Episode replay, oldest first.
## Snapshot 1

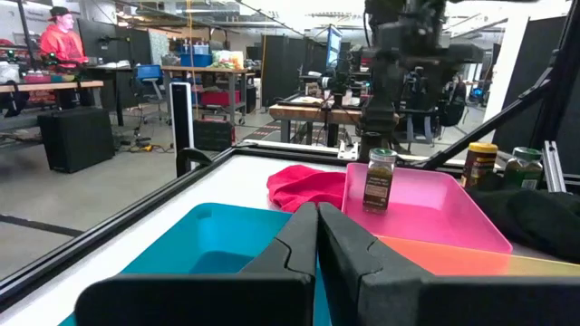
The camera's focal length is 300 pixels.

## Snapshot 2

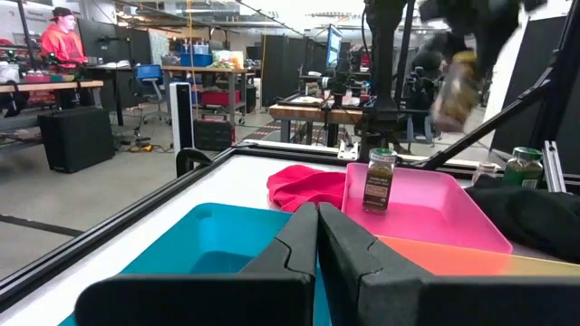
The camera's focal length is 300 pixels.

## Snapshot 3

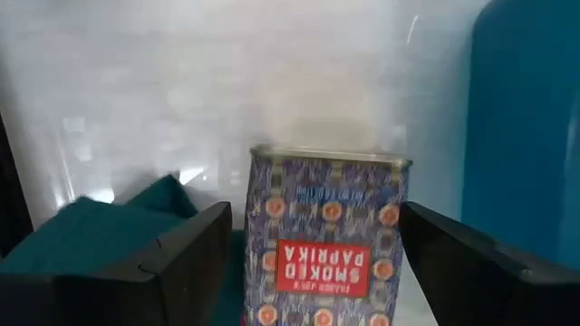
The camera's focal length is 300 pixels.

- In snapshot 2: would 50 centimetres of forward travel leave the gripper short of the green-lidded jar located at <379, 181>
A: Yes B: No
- B
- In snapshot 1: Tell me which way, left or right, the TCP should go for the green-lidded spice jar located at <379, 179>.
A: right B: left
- A
